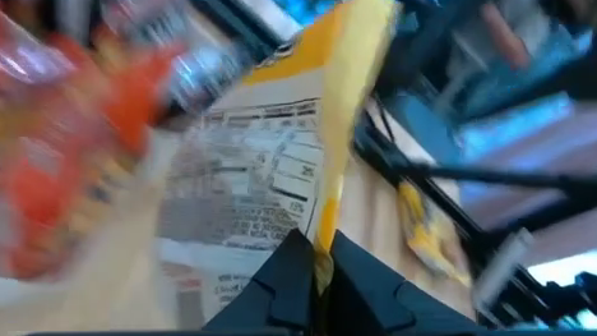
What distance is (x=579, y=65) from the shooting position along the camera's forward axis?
18.2cm

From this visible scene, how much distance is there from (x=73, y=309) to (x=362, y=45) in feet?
0.891

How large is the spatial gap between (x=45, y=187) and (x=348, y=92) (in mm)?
125

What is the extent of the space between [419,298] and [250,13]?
622mm

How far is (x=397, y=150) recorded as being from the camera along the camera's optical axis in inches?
28.21

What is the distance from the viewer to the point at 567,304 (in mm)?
764

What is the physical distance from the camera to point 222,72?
34.4 cm

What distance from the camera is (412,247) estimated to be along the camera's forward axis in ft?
1.908

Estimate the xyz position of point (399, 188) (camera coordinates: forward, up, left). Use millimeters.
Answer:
(687, -34, -165)

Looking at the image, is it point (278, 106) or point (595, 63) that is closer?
point (278, 106)

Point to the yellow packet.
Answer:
(331,216)

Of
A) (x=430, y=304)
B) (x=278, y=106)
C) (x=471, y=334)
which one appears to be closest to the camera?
(x=471, y=334)

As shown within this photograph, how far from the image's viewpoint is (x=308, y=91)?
4.37 inches

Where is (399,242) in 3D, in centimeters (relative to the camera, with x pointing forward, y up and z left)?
(62.1, -11.0, -15.0)

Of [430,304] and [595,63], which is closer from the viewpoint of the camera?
[430,304]

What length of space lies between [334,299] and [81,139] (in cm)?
15.0

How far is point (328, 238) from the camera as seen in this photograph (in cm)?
9.5

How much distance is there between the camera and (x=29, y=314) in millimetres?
253
